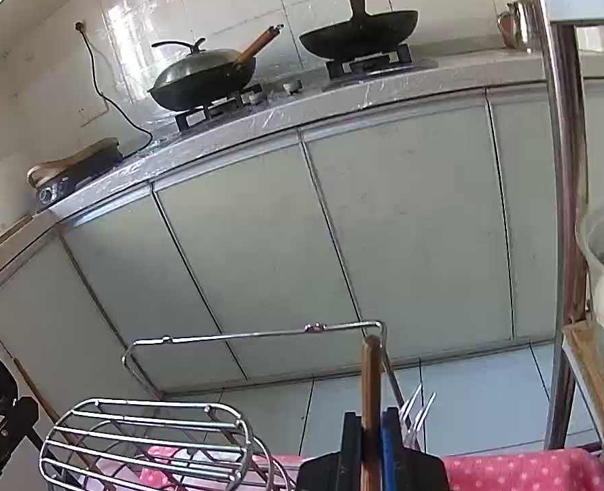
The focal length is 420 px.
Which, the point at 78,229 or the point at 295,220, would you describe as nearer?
the point at 295,220

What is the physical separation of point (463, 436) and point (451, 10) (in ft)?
4.19

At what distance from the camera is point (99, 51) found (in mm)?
1404

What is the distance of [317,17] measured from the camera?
1.25m

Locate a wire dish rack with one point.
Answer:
(150, 451)

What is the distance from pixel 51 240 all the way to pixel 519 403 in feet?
4.51

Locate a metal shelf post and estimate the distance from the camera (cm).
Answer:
[564,173], 36.5 cm

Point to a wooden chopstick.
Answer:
(369, 411)

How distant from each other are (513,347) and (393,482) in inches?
45.64

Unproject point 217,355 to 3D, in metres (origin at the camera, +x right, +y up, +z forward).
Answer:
(-0.264, -0.326, 1.230)

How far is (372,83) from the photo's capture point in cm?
79.1

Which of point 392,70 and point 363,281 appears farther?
point 363,281

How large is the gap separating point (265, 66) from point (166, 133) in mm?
444

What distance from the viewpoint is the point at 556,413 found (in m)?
0.51

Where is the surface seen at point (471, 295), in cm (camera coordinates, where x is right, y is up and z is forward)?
(42.5, -11.8, 98.3)

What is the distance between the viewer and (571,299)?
420 mm

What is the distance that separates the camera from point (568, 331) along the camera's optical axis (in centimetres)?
41.4

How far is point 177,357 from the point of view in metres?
1.27

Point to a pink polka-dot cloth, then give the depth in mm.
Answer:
[516, 485], 289 mm

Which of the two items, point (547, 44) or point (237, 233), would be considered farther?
point (237, 233)

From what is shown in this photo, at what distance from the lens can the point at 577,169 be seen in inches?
13.89
